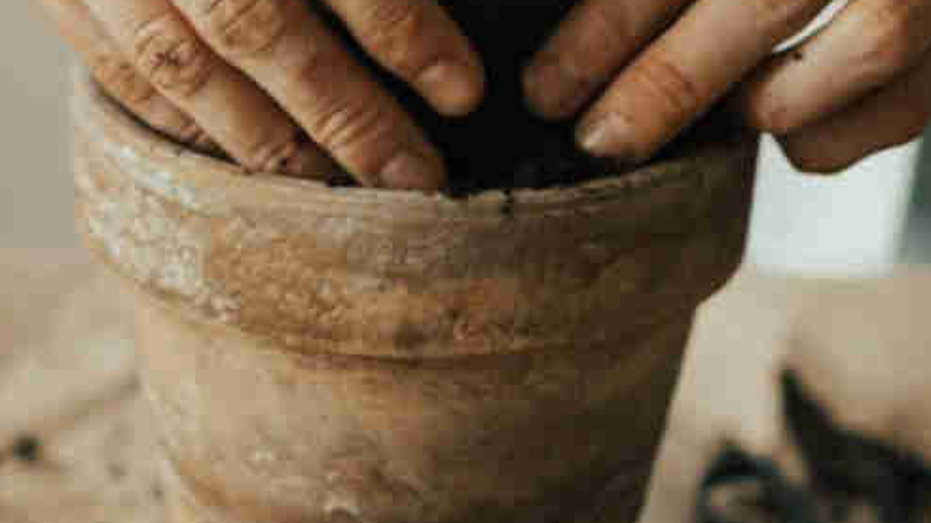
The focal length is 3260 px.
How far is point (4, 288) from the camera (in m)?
1.027
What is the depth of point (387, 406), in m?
0.729
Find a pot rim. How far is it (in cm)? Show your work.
Pixel: (385, 198)
Opposite edges: (78, 116), (746, 171)
Size in the image = √((746 - 78)² + (171 - 116)²) = 670 px
Actual size ≈ 14.6 cm
Distance from the camera = focal length × actual size / size in the image = 3260 × 14.6 / 670 = 71.0 cm
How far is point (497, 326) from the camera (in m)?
0.710
